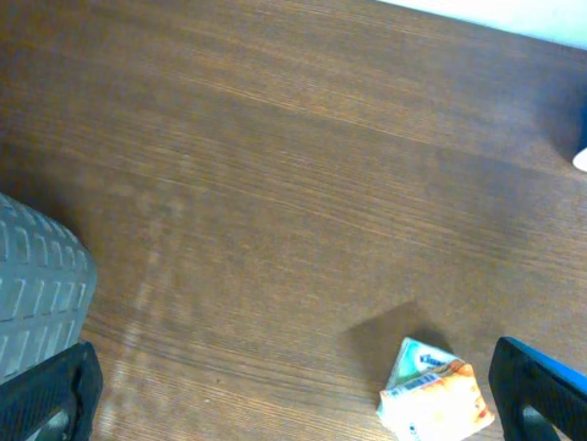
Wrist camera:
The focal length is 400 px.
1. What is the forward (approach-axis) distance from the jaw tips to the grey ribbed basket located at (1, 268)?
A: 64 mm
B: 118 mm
B
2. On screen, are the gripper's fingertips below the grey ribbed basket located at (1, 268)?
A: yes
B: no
A
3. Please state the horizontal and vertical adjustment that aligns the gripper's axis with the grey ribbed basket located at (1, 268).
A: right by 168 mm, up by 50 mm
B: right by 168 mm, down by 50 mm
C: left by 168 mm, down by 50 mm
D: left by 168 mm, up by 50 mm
C
